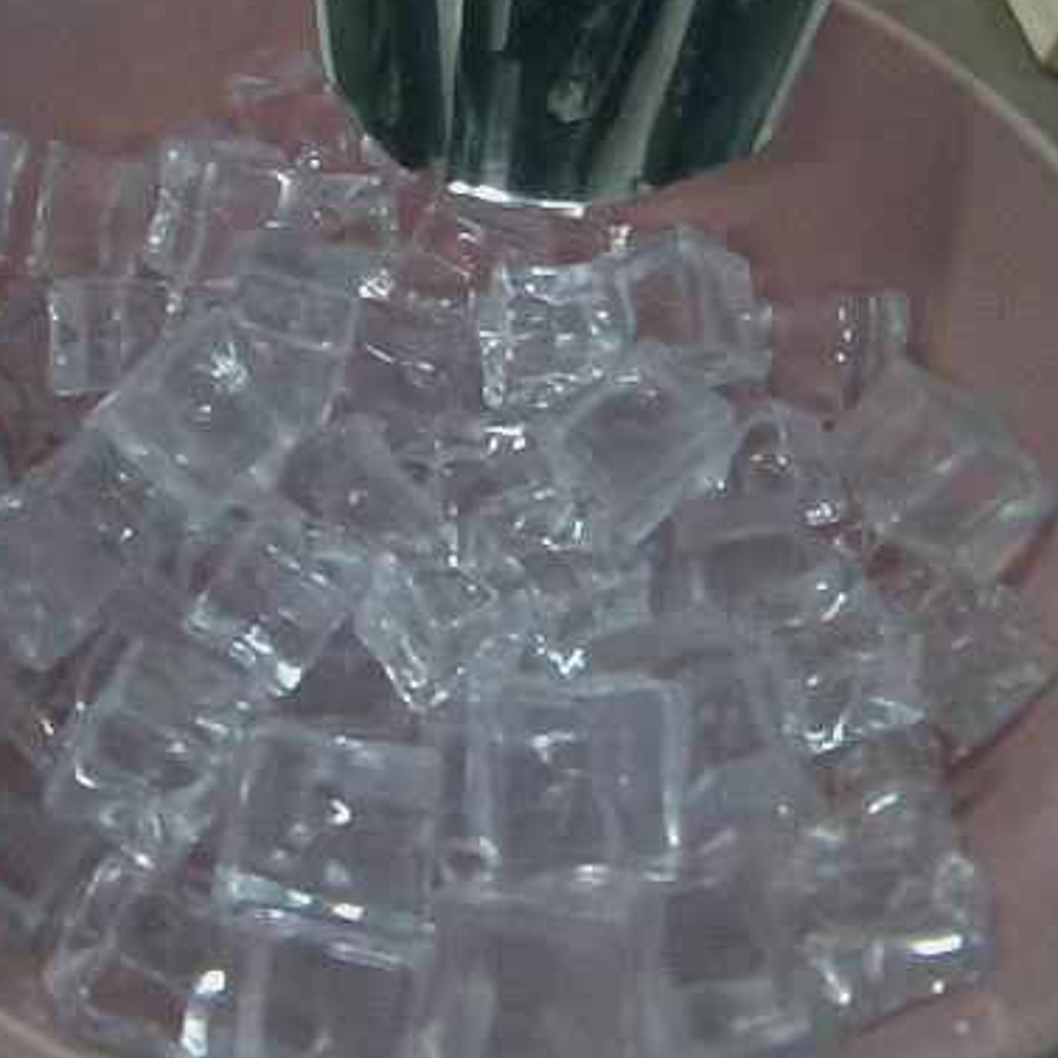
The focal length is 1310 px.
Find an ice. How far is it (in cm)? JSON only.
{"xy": [326, 834], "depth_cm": 15.5}
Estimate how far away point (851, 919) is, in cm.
15.5
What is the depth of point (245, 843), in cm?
15.4
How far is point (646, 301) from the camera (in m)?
0.217
